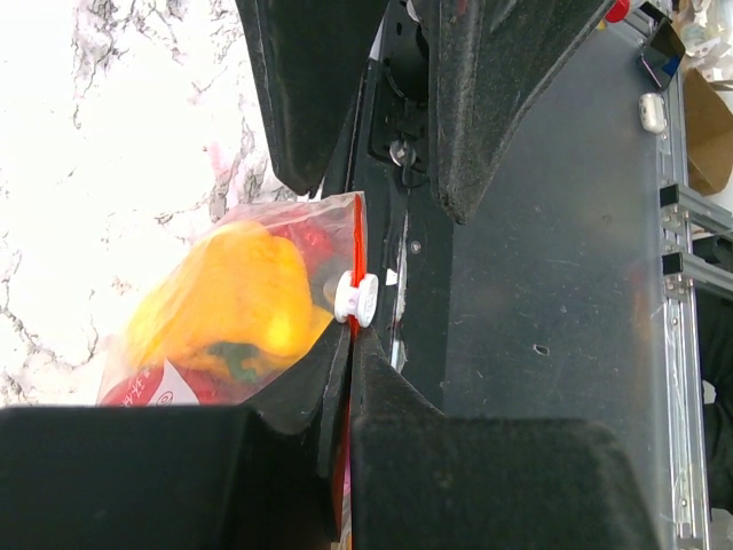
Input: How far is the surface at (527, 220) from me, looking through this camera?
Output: 53.7 centimeters
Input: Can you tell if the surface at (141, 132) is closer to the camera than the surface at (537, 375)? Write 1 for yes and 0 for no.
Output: 1
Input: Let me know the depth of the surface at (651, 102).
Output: 67.9 centimeters
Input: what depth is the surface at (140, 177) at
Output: 34.3 centimeters
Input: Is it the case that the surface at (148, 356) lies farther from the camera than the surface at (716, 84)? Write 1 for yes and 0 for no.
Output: 0
